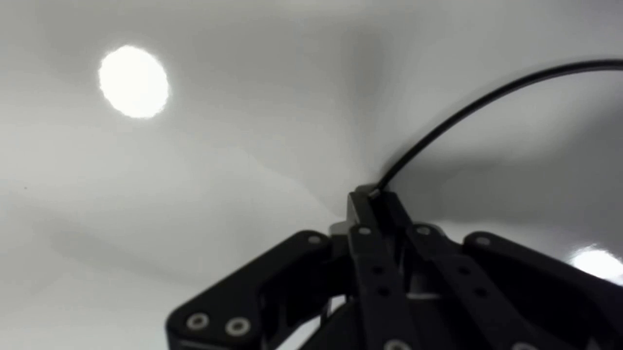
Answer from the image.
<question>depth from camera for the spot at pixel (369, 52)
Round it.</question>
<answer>The depth is 15 cm.</answer>
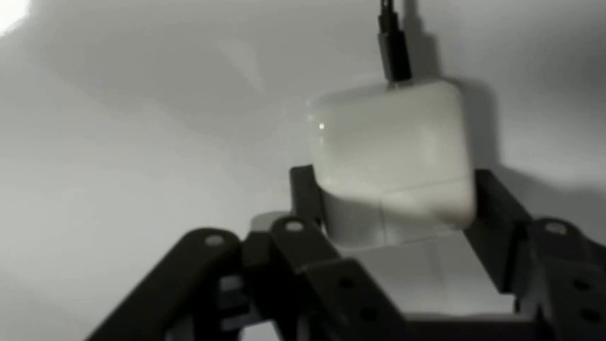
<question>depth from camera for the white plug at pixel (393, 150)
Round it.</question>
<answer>The depth is 15 cm.</answer>
